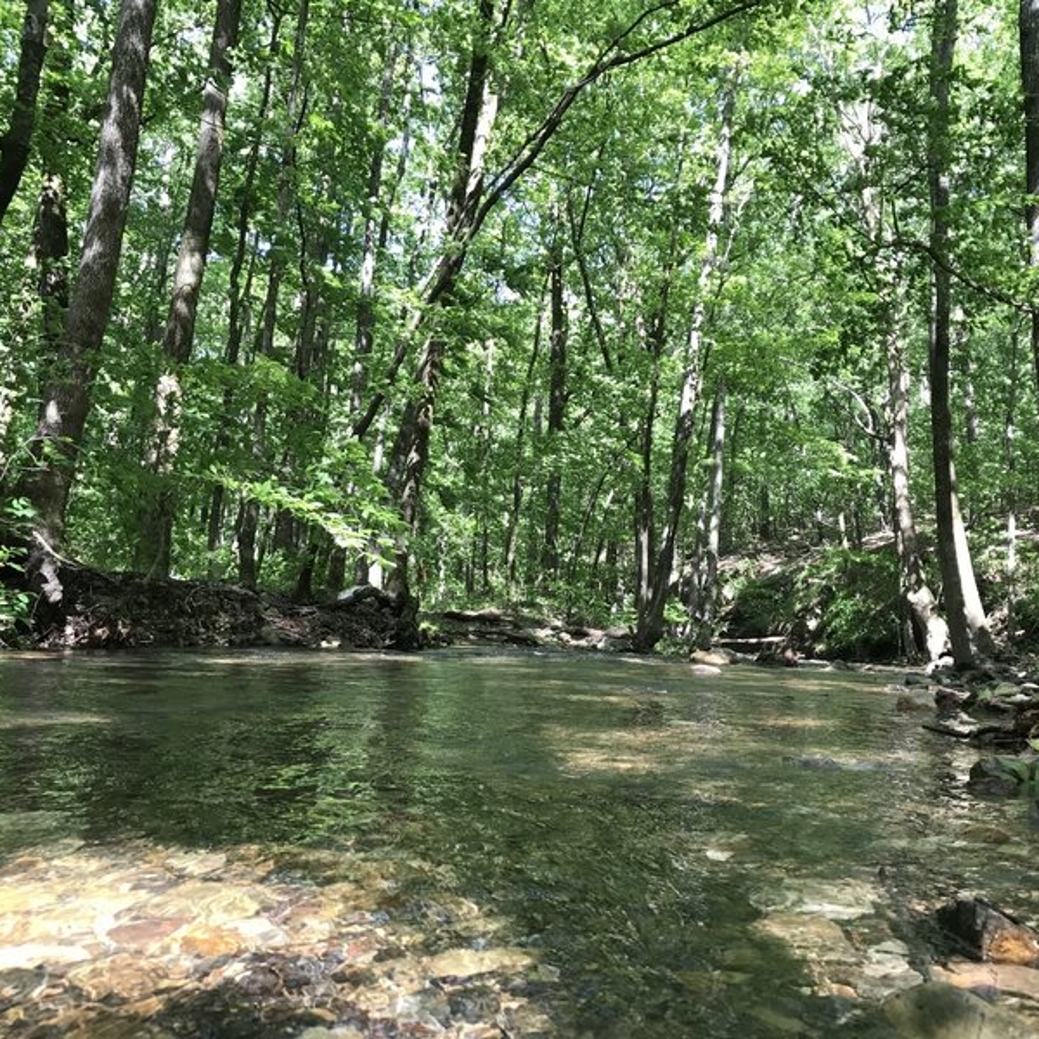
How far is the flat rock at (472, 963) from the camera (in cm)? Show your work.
Endpoints: (424, 964), (533, 962)
Real size ≈ 27.2 cm
Size in the image = √((533 - 424)² + (964 - 962)²) = 109 px
Focal length ≈ 840 px
Distance from the camera = focal length × real size / size in the image = 840 × 27.2 / 109 = 209.6 cm
